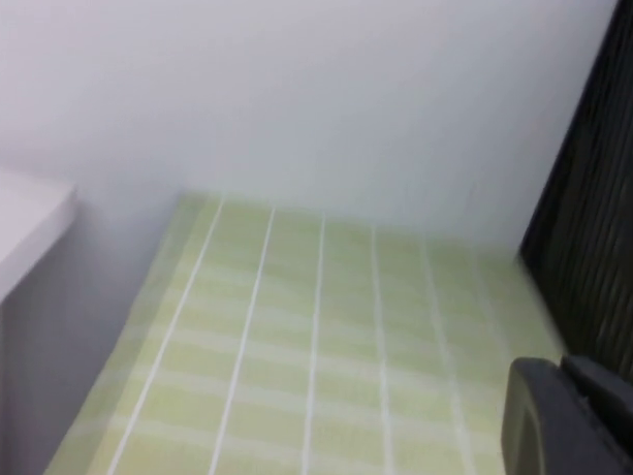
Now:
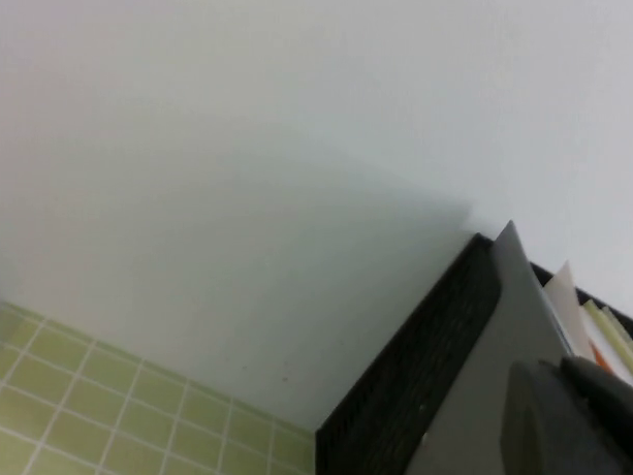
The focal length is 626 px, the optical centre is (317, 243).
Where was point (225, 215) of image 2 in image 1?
[367, 24]
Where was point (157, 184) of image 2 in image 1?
[293, 10]
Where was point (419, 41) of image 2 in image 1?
out of view
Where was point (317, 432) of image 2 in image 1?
[519, 251]
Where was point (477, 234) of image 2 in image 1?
out of view
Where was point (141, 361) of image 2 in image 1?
[323, 217]
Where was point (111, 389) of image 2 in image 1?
[304, 237]
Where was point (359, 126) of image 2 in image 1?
out of view
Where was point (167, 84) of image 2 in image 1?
out of view
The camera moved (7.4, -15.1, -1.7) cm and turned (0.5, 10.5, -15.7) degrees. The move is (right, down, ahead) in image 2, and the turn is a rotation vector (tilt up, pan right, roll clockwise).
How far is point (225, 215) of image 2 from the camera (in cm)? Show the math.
Match in image 1: (367, 24)
Lens distortion: small
Corrected for the turn = (367, 24) rotated by (-0.5, -10.5, 15.7) degrees = (310, 37)
Disparity in y = 37 − 215 = -178 px
Pixels from centre = 37 − 243 = -206 px
Depth = (focal length × move down − pixels from centre × move ahead) ÷ disparity = (626 × (-15.1) − (-206) × (-1.7)) ÷ (-178) = (-9452.6 − 350.2) ÷ (-178) = -9802.8 ÷ (-178) = 55.1 cm
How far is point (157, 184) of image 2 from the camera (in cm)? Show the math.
Match in image 1: (293, 10)
Lens distortion: small
Corrected for the turn = (293, 10) rotated by (-0.5, -10.5, 15.7) degrees = (243, -1)
Disparity in y = -1 − 184 = -185 px
Pixels from centre = -1 − 243 = -244 px
Depth = (focal length × move down − pixels from centre × move ahead) ÷ disparity = (626 × (-15.1) − (-244) × (-1.7)) ÷ (-185) = (-9452.6 − 414.8) ÷ (-185) = -9867.4 ÷ (-185) = 53.3 cm
